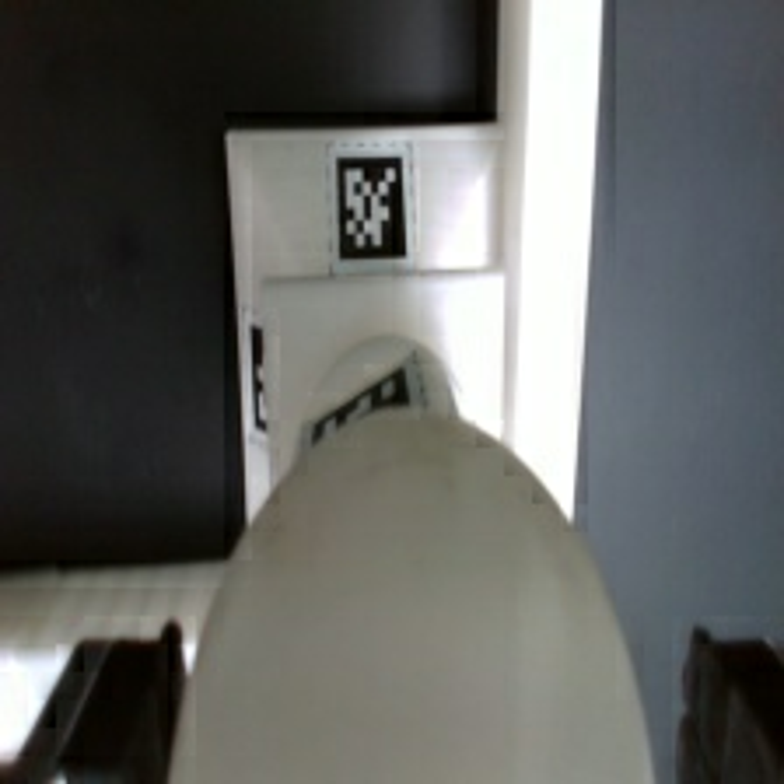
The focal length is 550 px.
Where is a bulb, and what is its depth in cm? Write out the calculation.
Location: (421, 579)
Opposite edges: (218, 589), (603, 589)
Span in the image = 603 − 218 = 385 px
Actual span ≈ 4.8 cm
Depth = focal length × actual span / span in the image = 550 × 4.8 / 385 = 6.9 cm
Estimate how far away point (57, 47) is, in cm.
16.6
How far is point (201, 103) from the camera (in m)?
0.173
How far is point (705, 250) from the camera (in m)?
0.203
